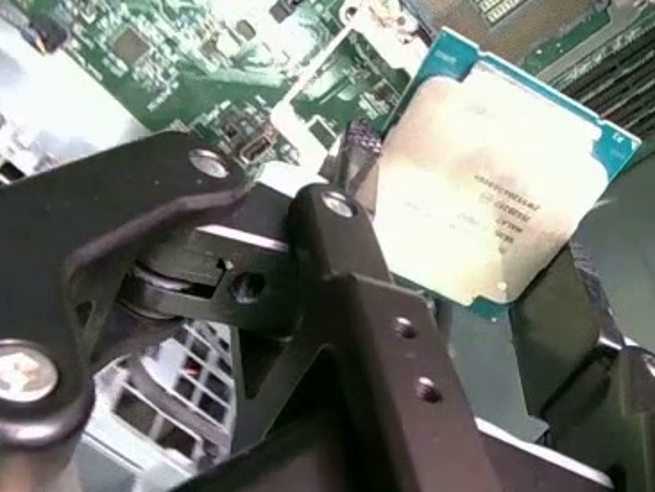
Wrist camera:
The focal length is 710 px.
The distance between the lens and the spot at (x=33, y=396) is 6 cm.
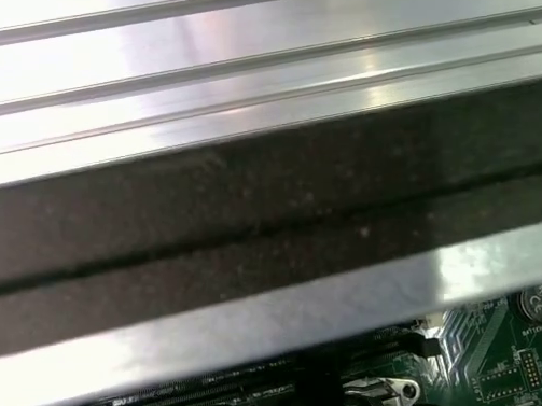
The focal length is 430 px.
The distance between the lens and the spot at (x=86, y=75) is 22 cm.
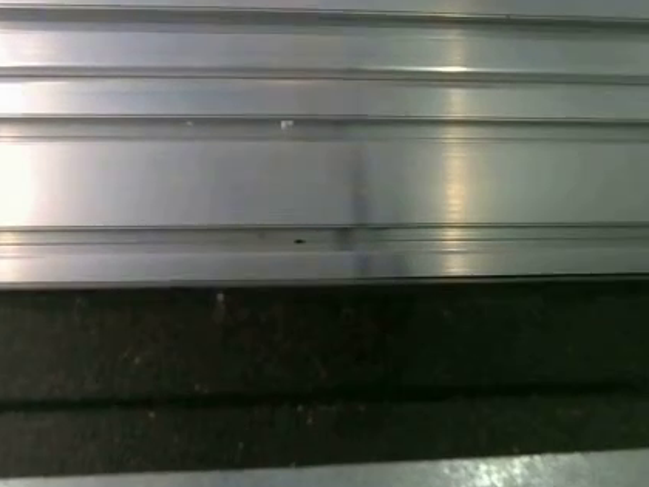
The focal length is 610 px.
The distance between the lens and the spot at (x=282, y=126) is 22 cm.
